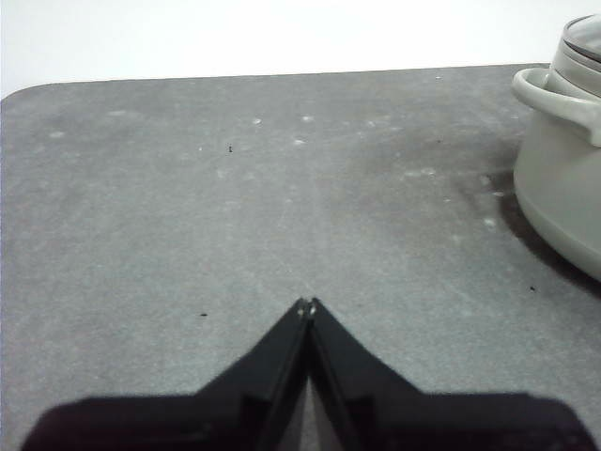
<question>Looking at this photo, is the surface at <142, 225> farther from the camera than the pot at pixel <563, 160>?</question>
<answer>yes</answer>
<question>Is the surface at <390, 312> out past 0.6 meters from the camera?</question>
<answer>no</answer>
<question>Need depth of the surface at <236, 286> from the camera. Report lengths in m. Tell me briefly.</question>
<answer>From the viewpoint of this photo, the surface at <236, 286> is 0.294 meters away.</answer>
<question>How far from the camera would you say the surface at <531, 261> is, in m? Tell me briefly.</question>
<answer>The distance between the lens and the surface at <531, 261> is 0.311 meters.</answer>
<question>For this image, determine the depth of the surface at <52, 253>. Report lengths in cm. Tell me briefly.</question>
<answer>The depth of the surface at <52, 253> is 32.6 centimeters.</answer>
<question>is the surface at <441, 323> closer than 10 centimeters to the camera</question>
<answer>no</answer>
